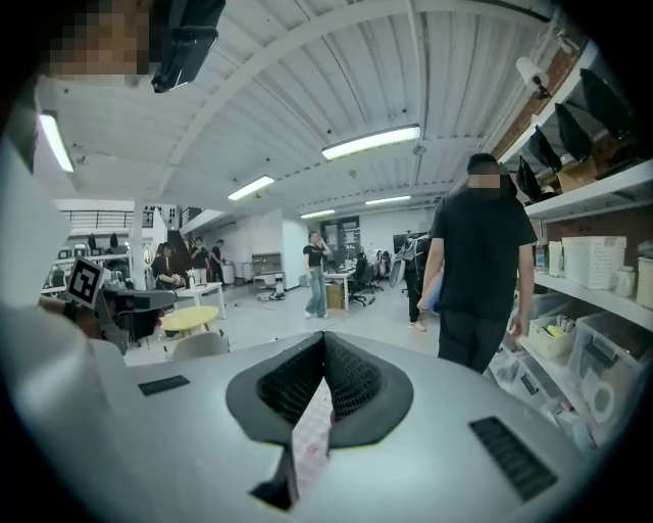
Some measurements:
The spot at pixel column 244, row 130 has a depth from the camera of 1.50 meters.
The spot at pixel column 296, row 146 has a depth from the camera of 2.04 meters.
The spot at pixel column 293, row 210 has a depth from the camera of 5.21 meters.
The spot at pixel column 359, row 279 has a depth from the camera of 3.06 meters.
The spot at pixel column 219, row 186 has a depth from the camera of 2.80 meters.
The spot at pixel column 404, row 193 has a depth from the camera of 3.75 meters.
